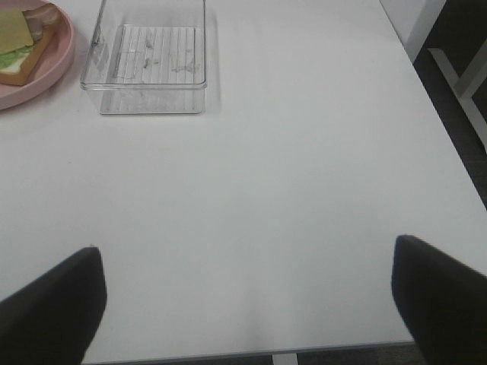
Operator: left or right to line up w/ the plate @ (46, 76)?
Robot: Left
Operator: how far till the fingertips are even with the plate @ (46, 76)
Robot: Roughly 0.342 m
